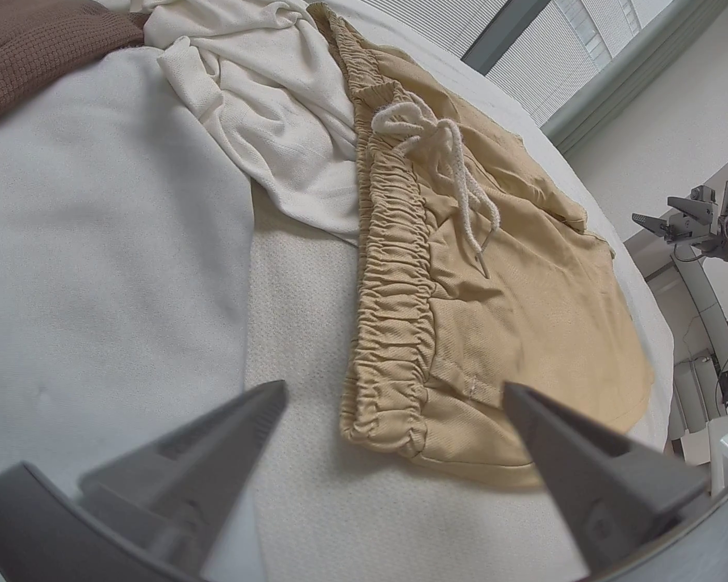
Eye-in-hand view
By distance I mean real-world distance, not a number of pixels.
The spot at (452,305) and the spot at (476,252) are 4.6 centimeters apart.
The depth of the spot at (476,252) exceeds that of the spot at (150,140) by 6.6 centimeters.
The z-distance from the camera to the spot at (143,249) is 6.9 centimeters.
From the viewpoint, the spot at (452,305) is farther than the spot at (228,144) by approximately 2.3 centimeters.
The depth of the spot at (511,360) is 11.8 centimeters.
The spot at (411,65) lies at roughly 16.8 centimeters from the camera.
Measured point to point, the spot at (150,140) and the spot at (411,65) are 19.8 centimeters apart.
